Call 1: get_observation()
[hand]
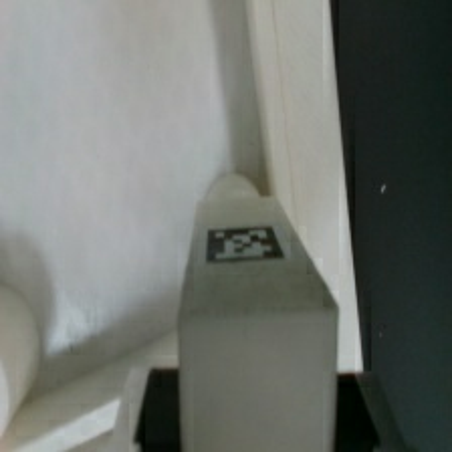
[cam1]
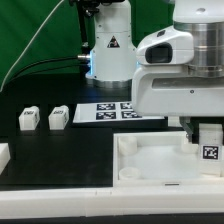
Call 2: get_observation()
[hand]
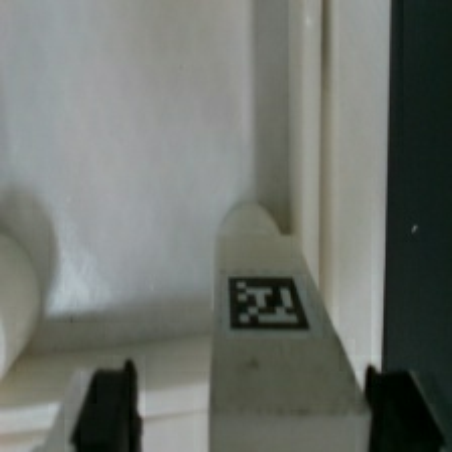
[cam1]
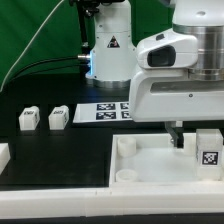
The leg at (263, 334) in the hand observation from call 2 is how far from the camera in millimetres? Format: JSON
{"estimate_mm": 79}
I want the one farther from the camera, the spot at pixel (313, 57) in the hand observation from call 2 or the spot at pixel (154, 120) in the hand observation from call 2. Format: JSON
{"estimate": "spot at pixel (154, 120) in the hand observation from call 2"}
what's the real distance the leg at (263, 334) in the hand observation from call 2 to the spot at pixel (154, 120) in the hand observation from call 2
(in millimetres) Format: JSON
{"estimate_mm": 82}
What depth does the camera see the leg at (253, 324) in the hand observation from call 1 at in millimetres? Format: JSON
{"estimate_mm": 60}
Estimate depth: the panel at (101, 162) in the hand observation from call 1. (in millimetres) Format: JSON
{"estimate_mm": 145}
